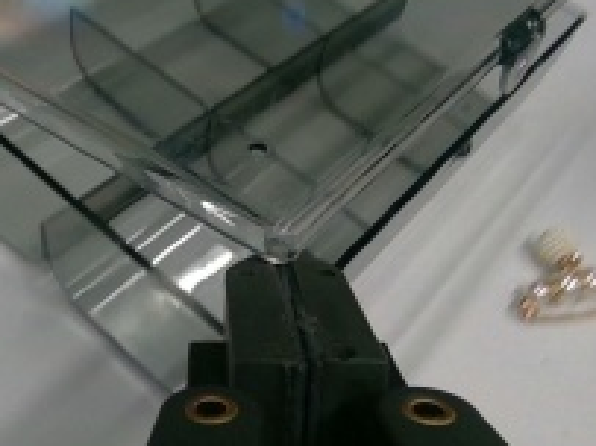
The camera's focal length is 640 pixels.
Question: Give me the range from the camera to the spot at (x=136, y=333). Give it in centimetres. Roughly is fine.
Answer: It's 15 centimetres away.

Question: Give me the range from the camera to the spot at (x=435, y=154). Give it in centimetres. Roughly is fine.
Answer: It's 17 centimetres away.

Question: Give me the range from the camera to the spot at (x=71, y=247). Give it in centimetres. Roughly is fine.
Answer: It's 14 centimetres away.

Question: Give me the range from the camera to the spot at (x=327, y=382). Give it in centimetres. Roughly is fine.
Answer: It's 8 centimetres away.

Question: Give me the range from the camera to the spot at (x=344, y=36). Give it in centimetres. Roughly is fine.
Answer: It's 24 centimetres away.

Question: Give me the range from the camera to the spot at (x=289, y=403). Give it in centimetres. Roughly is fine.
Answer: It's 8 centimetres away.

